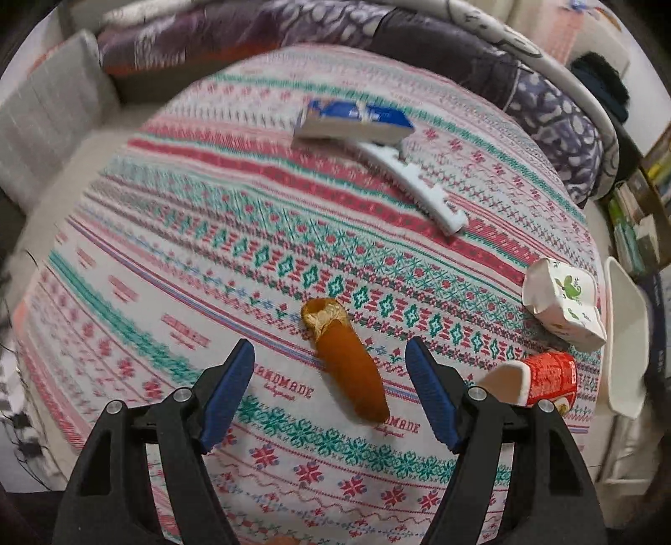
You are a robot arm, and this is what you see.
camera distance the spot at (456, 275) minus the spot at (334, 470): 0.051 m
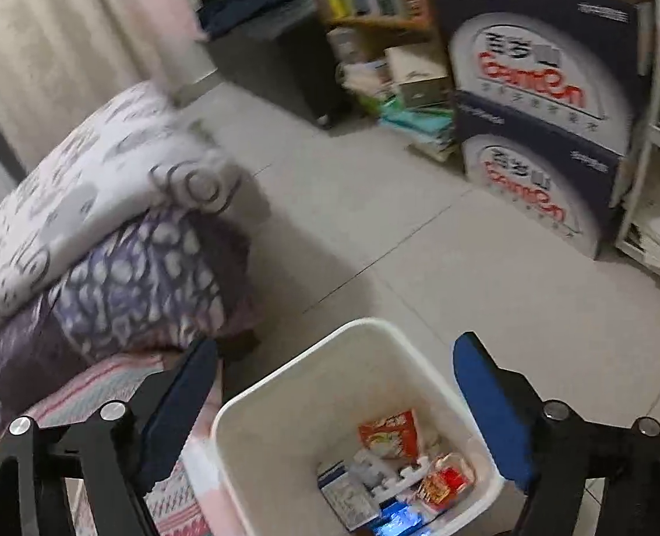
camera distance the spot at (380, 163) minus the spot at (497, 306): 0.358 m
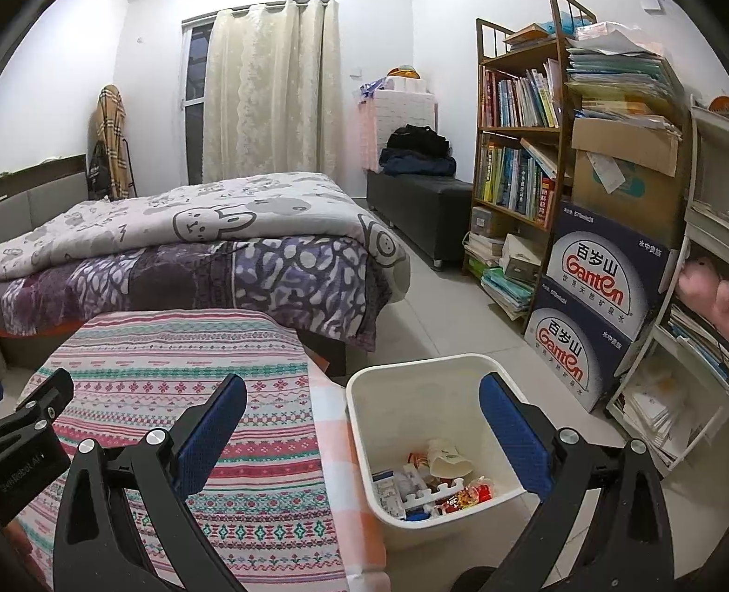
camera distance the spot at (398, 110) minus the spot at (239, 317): 1.253 m
